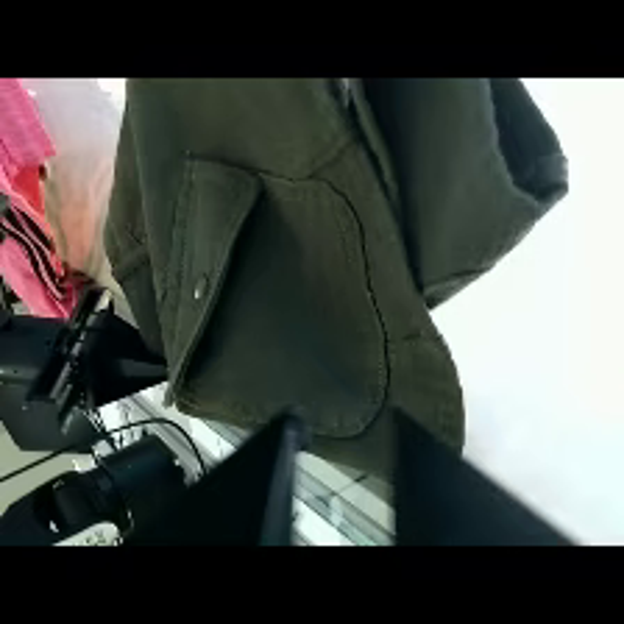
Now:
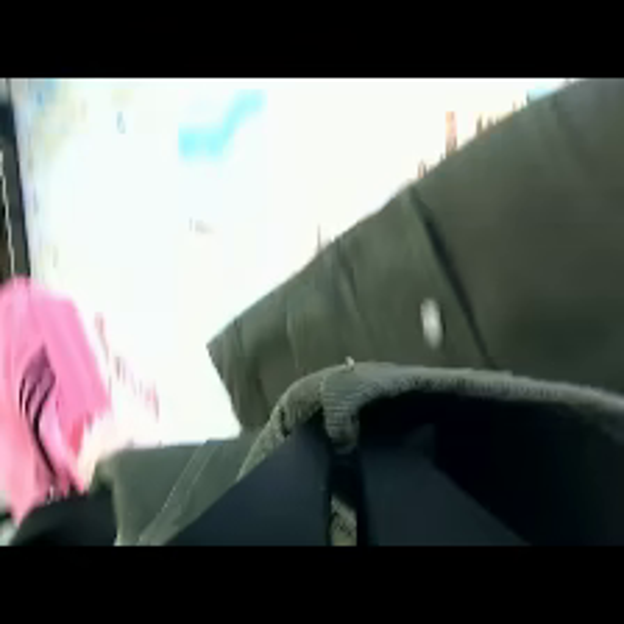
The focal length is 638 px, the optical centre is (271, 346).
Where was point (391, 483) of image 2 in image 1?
on the gripper
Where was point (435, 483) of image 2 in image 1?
on the gripper
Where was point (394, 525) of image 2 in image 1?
on the gripper
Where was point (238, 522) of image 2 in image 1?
on the gripper
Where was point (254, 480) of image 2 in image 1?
on the gripper
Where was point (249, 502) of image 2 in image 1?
on the gripper
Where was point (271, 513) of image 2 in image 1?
on the gripper
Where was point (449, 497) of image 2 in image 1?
on the gripper
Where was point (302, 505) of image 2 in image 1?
on the gripper
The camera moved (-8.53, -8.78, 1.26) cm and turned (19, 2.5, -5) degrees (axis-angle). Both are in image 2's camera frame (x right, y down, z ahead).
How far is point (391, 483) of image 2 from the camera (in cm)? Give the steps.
Same point in image 1: it moves with the camera, so can't triangulate
Estimated depth ≈ 11.9 cm
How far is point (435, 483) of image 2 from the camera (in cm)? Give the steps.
Same point in image 1: it moves with the camera, so can't triangulate
Estimated depth ≈ 11.8 cm
